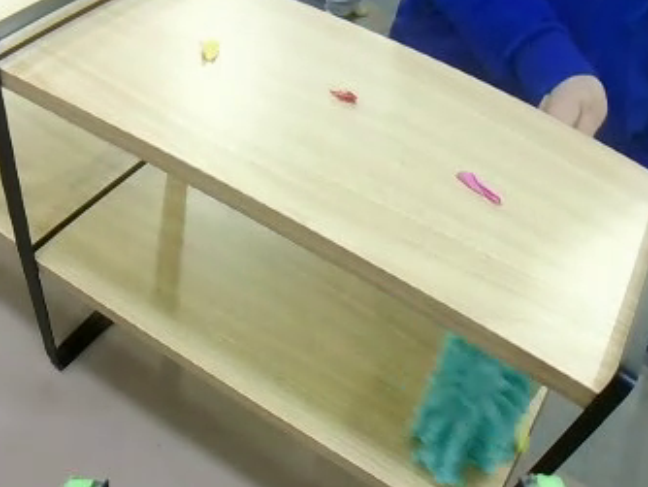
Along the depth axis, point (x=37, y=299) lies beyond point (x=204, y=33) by 11.5 cm.
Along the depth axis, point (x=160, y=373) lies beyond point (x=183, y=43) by 21.8 cm.
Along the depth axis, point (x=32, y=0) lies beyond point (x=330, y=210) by 11.2 cm.
